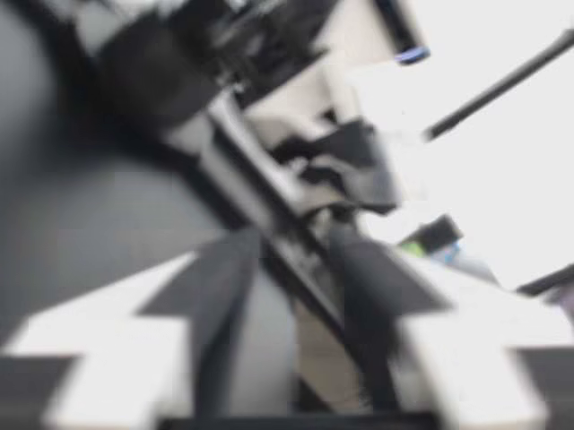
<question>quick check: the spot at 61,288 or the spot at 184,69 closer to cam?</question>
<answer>The spot at 61,288.</answer>
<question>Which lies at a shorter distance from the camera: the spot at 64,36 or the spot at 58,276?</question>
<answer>The spot at 58,276.</answer>
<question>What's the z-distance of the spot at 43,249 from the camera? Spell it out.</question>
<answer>Thirty-seven centimetres.</answer>
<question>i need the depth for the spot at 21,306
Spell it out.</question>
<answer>Thirty-four centimetres.</answer>
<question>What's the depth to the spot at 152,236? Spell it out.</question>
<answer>Forty-nine centimetres.</answer>
